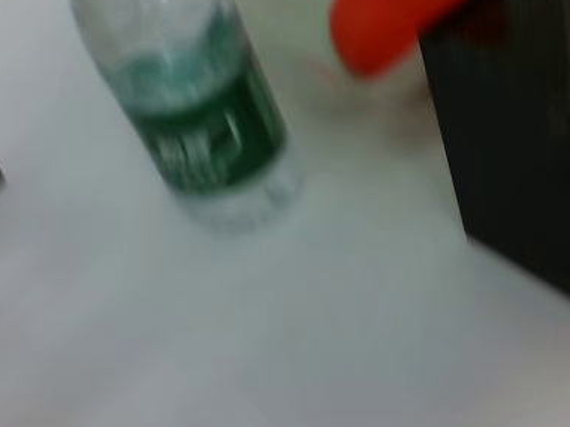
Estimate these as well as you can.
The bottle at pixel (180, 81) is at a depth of 34 centimetres.
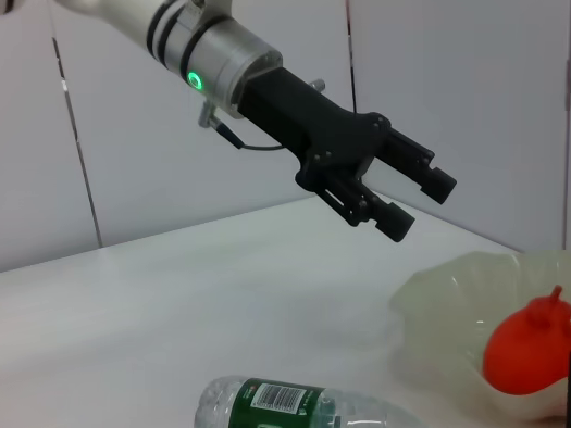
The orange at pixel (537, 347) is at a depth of 46 centimetres.
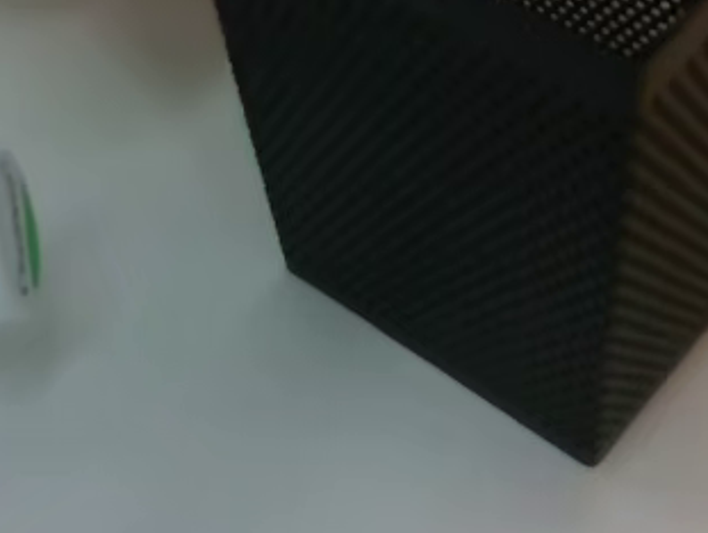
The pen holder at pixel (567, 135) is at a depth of 17 centimetres.
